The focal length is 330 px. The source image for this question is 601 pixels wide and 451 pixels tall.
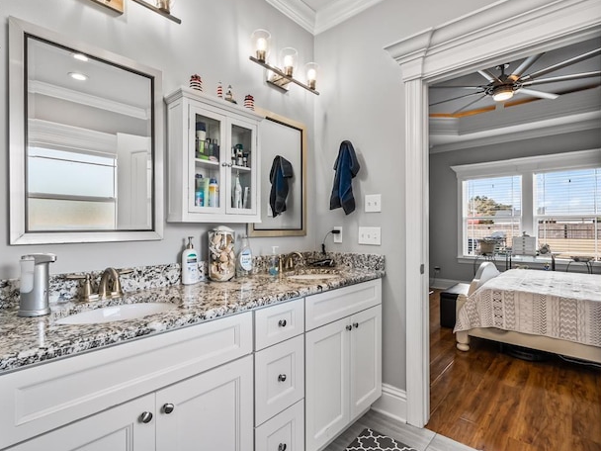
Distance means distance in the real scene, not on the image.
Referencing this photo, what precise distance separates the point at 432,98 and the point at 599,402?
3357mm

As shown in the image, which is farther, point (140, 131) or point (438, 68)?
point (438, 68)

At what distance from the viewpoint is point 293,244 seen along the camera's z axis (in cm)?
237

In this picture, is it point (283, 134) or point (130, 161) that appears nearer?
point (130, 161)

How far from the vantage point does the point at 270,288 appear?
60.6 inches

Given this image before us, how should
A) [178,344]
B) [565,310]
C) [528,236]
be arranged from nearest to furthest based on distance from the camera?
[178,344] → [565,310] → [528,236]

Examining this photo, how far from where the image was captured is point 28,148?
122cm

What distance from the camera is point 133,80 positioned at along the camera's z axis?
152cm

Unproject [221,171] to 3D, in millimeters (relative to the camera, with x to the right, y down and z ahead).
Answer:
(-413, -282, 1721)

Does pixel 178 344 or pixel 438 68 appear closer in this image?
pixel 178 344

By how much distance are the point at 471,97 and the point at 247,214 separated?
3.73 metres

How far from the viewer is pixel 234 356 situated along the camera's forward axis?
1.23m

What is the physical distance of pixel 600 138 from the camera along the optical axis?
4.75 m

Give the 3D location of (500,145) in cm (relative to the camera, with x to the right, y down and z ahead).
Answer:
(334, -133, 558)

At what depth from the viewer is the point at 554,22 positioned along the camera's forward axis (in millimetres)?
1600

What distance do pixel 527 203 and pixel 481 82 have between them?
2549 millimetres

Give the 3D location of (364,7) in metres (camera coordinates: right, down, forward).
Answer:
(0.43, -1.49, 2.26)

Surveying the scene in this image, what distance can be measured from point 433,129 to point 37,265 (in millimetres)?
5456

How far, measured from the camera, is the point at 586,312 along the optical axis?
2.66 metres

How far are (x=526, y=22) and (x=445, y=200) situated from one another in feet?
15.6

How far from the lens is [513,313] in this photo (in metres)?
2.98

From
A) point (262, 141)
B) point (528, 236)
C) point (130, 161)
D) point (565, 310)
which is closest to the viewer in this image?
point (130, 161)

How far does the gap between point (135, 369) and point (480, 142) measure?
6.22m
